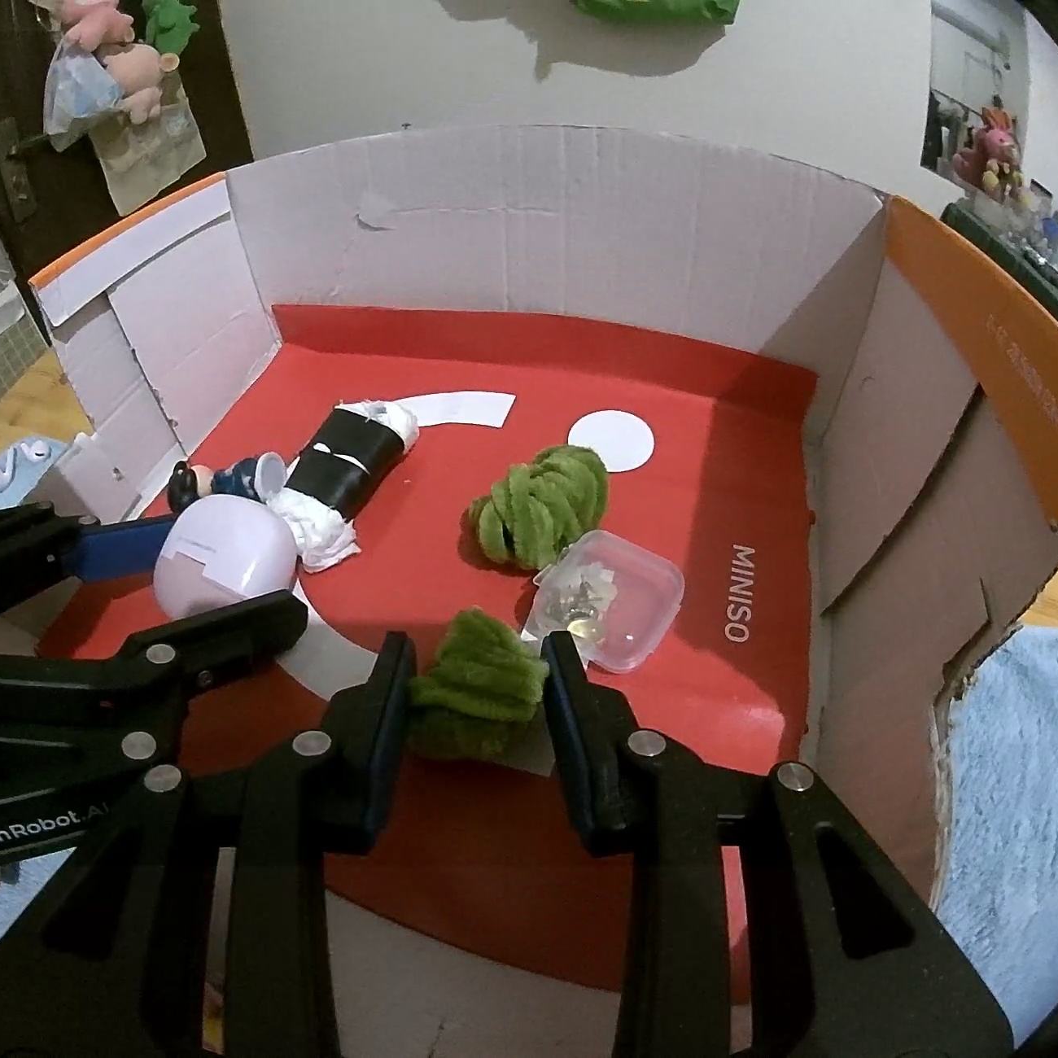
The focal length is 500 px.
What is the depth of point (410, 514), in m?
0.170
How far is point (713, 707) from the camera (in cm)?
11.3
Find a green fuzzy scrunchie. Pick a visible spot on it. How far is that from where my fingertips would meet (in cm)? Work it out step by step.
Where the fingertips would meet: at (478, 657), depth ~ 12.9 cm
Green fuzzy scrunchie: at (548, 501), depth ~ 13.7 cm
Forward = object depth - fingertip depth = 13.7 - 12.9 = 0.8 cm
Right of the fingertips ~ 1.9 cm
Down from the fingertips ~ -4.1 cm
Distance = sqrt(forward**2 + right**2 + down**2) = sqrt(0.8**2 + 1.9**2 + (-4.1)**2) = 4.6 cm
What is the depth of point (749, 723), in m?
0.108
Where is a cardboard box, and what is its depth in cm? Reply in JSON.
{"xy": [873, 424], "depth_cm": 11.9}
